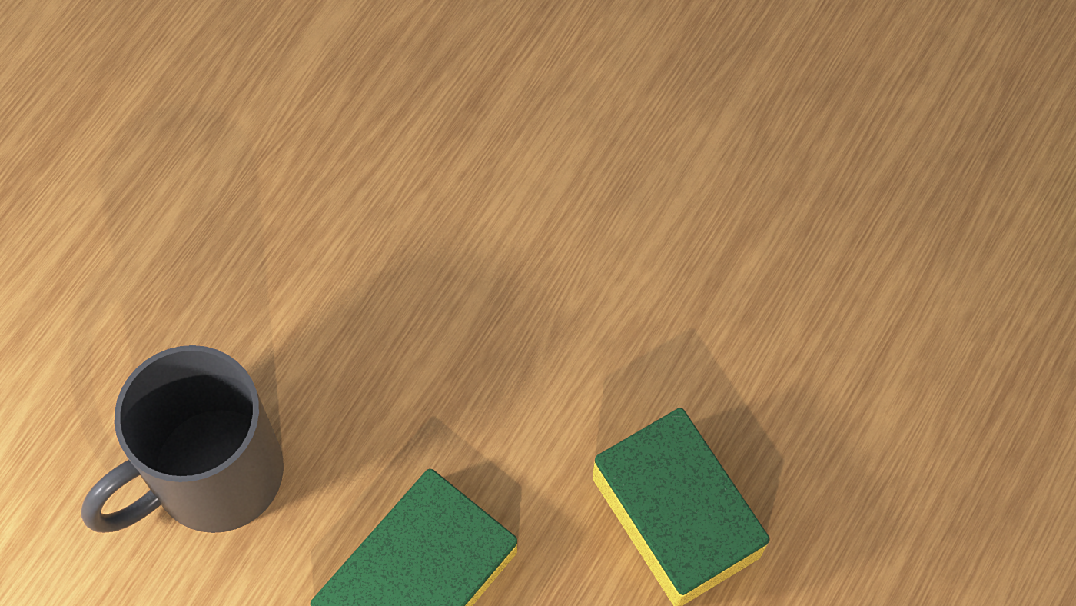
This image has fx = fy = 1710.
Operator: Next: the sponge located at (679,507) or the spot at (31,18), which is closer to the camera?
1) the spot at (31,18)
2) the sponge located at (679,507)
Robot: 2) the sponge located at (679,507)
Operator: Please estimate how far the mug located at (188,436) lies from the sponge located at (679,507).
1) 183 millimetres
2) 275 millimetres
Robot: 2) 275 millimetres
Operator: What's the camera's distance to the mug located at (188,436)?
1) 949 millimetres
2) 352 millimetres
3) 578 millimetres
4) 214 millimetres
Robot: 1) 949 millimetres
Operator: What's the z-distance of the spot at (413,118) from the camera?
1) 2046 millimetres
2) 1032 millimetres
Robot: 2) 1032 millimetres
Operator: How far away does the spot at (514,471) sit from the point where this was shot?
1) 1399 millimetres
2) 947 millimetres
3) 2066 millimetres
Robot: 2) 947 millimetres
